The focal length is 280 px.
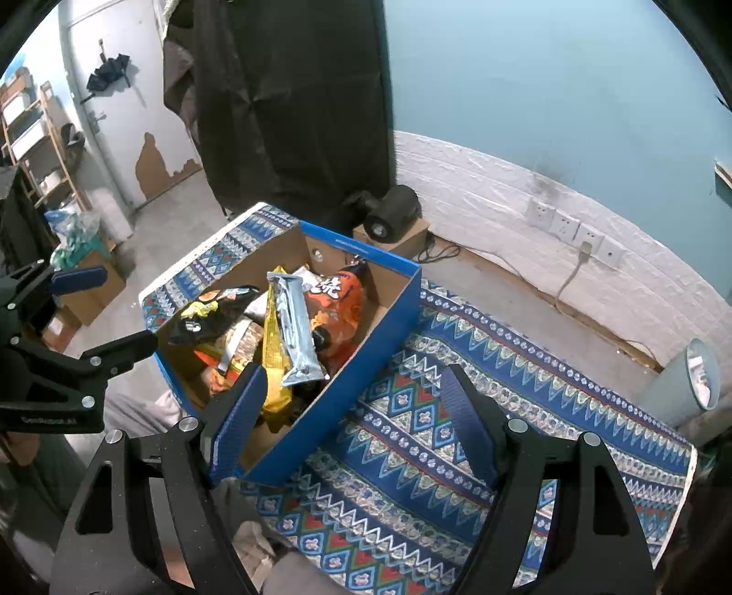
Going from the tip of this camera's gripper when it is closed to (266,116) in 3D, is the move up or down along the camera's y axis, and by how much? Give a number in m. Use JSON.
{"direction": "up", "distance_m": 0.454}

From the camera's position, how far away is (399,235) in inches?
36.89

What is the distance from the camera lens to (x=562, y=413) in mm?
286

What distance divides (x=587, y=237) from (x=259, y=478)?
0.917 meters

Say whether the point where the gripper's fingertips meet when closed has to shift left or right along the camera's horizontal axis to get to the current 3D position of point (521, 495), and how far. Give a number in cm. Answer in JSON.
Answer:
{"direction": "right", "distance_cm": 3.8}

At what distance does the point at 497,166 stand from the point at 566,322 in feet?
1.841

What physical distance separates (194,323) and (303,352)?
11.9 cm

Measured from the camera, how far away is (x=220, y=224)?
4.618ft

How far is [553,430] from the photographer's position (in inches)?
10.99

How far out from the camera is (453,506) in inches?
9.71

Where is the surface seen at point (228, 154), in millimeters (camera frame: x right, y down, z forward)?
(-348, -395, 656)

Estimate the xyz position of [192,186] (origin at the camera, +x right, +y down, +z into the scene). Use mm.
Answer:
(-1264, -859, 1834)

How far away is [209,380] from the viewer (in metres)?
0.370

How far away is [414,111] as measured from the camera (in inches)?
29.51

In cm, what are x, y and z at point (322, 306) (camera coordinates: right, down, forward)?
(-3.6, 1.2, 32.4)

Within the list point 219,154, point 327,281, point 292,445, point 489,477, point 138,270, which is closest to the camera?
point 489,477

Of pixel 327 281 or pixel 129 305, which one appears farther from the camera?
pixel 129 305

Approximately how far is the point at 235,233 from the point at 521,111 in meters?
0.790

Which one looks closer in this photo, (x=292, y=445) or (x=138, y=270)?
(x=292, y=445)

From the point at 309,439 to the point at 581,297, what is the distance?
0.922m

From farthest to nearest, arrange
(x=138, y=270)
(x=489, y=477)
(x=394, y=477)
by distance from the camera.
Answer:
(x=138, y=270), (x=394, y=477), (x=489, y=477)

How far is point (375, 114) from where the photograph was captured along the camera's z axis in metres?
0.748

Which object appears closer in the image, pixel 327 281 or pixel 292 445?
pixel 292 445

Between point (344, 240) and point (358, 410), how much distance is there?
232mm

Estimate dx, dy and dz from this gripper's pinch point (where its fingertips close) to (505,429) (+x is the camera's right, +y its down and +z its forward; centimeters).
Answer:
(4.5, 0.4, -5.9)

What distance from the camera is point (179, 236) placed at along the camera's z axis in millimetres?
1402

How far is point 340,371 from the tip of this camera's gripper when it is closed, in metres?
0.129
